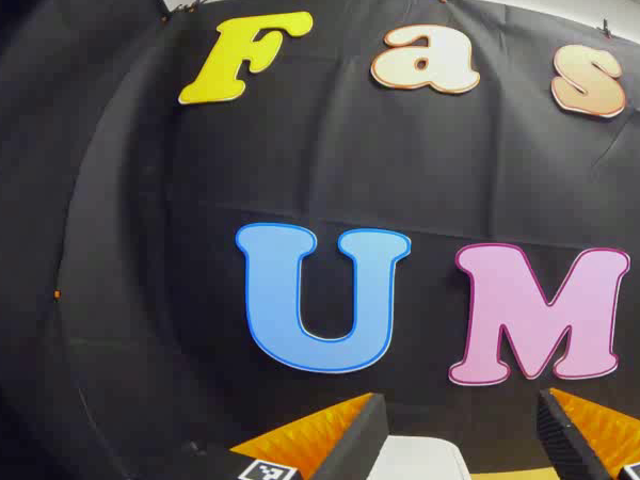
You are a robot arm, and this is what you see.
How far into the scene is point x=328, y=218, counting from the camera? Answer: Maybe 25.1 inches.
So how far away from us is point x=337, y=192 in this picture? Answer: Depth: 25.2 inches.
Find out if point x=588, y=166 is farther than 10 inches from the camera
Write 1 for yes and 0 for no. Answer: 1
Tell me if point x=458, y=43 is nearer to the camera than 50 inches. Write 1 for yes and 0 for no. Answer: 1
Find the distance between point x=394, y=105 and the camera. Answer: Around 25.1 inches.
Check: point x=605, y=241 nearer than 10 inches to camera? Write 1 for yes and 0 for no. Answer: 0
